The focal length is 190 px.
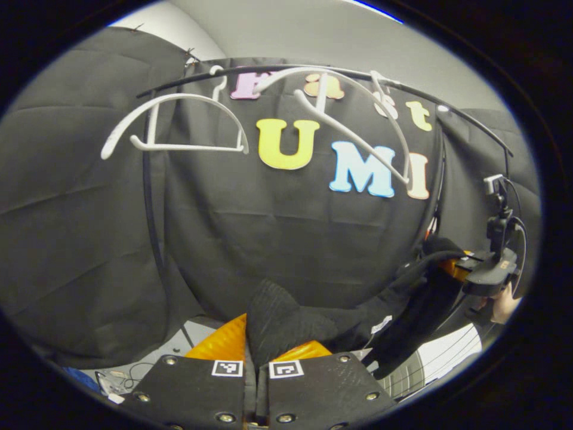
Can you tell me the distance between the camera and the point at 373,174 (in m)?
0.926

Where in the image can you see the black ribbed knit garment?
(292, 325)

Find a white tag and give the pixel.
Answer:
(382, 325)

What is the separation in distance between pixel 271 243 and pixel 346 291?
572mm

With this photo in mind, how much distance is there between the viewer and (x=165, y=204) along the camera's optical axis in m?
0.916

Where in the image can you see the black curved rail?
(412, 91)

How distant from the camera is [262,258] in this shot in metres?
0.993

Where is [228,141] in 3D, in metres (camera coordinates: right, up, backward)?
(-0.299, 0.459, -0.931)

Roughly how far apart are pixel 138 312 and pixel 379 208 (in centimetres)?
141.9

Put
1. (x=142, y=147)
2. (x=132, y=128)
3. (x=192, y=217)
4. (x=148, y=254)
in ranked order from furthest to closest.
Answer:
(x=192, y=217)
(x=148, y=254)
(x=132, y=128)
(x=142, y=147)

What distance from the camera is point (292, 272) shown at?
1.019 meters

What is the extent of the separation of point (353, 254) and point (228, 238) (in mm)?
690

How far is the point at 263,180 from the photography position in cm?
91.7

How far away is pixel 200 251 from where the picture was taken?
38.58 inches

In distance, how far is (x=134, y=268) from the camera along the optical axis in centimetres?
64.8

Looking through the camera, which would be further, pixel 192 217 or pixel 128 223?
pixel 192 217

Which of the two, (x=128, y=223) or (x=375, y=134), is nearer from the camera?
(x=128, y=223)

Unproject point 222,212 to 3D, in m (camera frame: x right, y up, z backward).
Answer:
(-0.325, 0.016, -0.939)

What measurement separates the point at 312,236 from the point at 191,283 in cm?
81.7

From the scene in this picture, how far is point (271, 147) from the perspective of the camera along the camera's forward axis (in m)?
0.918
